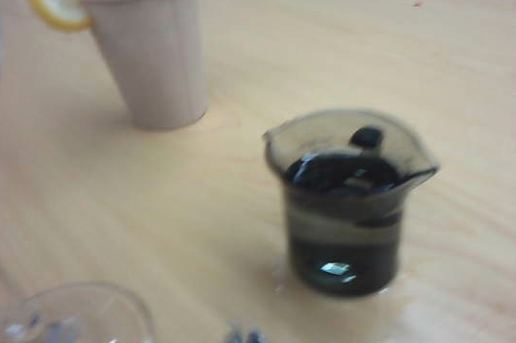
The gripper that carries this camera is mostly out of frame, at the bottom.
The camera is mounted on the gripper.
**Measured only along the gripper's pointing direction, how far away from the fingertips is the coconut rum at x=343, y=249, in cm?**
roughly 6.6 cm

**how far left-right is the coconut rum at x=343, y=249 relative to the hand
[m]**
0.030 m right

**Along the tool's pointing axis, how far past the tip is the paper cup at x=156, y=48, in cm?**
roughly 19.5 cm

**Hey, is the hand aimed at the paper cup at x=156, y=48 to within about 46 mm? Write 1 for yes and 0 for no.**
0

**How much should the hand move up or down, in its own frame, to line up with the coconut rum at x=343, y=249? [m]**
0.032 m down

